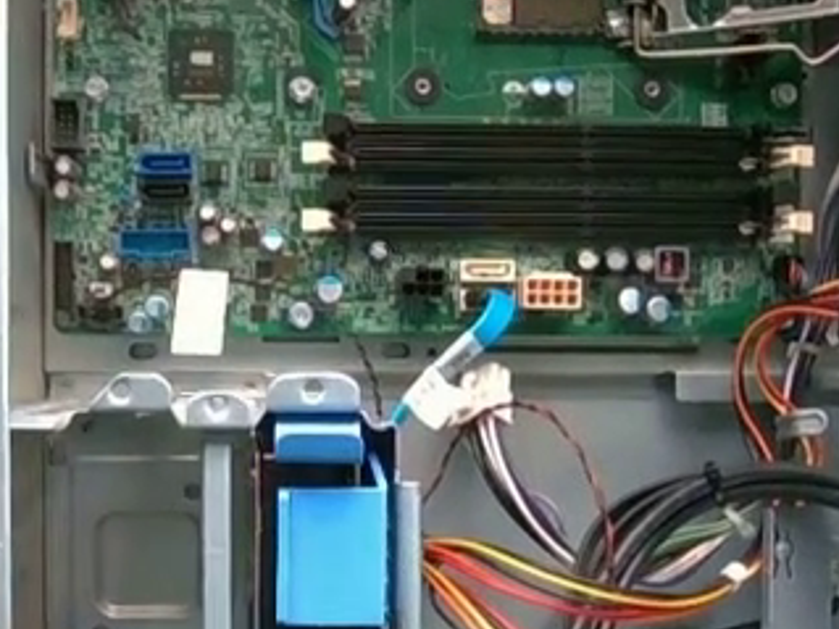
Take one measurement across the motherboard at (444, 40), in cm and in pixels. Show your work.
Physical size ≈ 23.7 cm
Endpoints: (53, 40), (808, 40)
Size in the image = 808 - 53 = 755 px
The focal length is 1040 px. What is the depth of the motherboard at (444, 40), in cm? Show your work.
Distance from the camera = focal length · physical size / size in the image = 1040 · 23.7 / 755 = 32.6 cm
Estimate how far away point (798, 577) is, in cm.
29.8
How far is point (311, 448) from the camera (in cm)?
19.3
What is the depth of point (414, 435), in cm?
34.2
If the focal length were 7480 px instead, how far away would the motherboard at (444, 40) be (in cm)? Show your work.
Distance from the camera = focal length · physical size / size in the image = 7480 · 23.7 / 755 = 234.8 cm
